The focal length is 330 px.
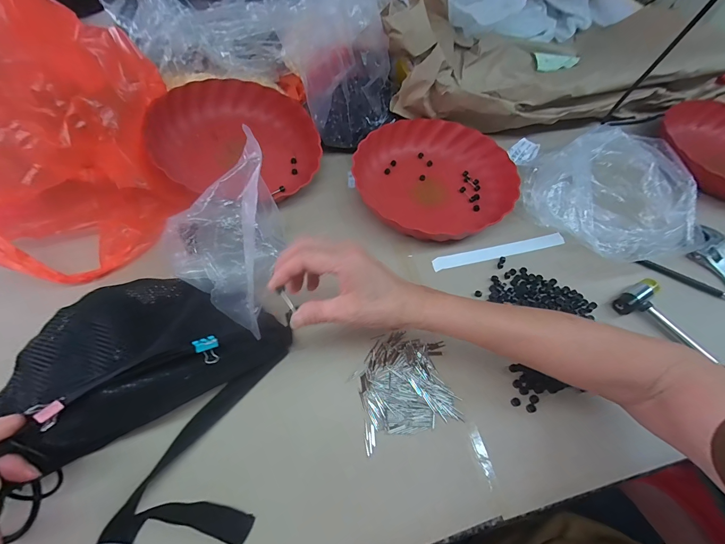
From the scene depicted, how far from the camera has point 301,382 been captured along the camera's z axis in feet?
1.27

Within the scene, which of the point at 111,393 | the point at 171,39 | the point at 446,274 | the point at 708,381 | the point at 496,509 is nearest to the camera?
the point at 708,381

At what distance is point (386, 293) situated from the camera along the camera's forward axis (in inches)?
11.45

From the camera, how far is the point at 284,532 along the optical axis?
0.32 meters

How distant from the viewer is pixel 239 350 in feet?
1.13

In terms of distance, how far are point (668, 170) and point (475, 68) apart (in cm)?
31.6

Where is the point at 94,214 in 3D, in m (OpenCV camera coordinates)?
(-0.371, -0.079, 0.454)

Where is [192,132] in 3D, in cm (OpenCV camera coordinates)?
(-27.5, -22.6, 53.1)

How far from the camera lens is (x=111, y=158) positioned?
39.7 centimetres

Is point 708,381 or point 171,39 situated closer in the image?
point 708,381

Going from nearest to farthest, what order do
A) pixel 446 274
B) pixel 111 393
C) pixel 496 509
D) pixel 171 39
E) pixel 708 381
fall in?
1. pixel 708 381
2. pixel 111 393
3. pixel 496 509
4. pixel 446 274
5. pixel 171 39

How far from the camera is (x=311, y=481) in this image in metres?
0.35

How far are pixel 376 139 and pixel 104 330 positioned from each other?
44.3 centimetres

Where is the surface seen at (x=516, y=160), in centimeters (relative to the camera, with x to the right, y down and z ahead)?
(25.3, -18.3, 53.9)

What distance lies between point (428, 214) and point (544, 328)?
0.870ft

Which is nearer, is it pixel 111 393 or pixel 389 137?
pixel 111 393

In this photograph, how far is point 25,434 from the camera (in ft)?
0.88

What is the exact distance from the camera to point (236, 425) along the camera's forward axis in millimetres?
349

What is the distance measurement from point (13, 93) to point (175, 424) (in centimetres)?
39.2

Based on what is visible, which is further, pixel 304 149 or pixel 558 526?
pixel 304 149

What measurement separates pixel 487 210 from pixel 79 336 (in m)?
0.51

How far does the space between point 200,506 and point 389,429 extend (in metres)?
0.19

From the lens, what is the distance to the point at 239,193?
320 millimetres
